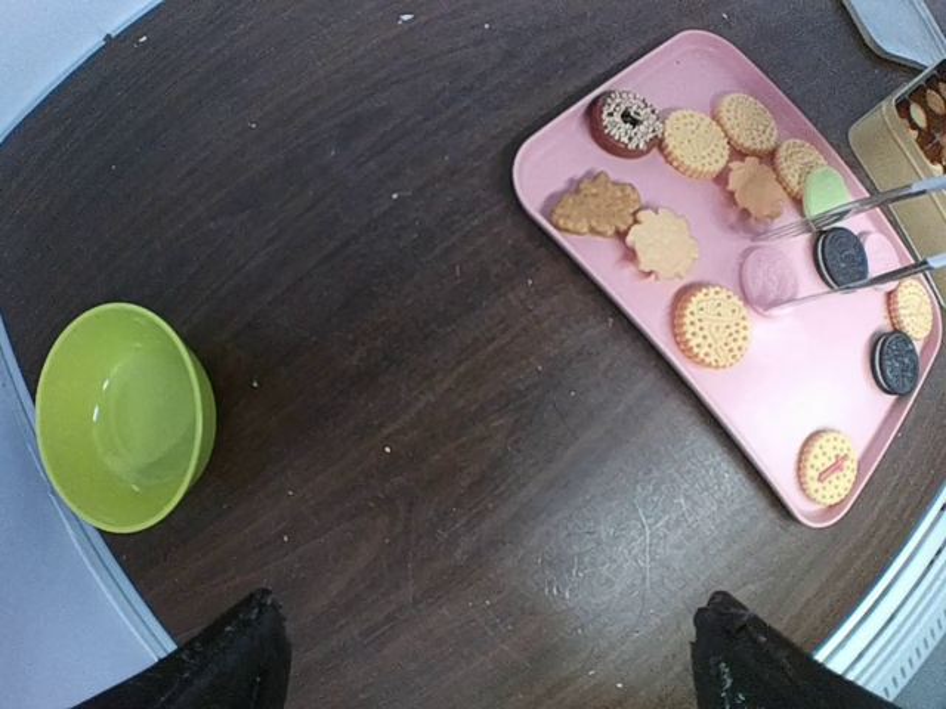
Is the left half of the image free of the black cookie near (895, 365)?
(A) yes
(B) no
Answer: A
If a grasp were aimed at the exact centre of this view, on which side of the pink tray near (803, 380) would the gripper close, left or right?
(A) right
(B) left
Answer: B
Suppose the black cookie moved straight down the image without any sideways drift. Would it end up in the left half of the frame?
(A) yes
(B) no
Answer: B
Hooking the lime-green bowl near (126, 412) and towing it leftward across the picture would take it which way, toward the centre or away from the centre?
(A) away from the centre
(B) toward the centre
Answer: A
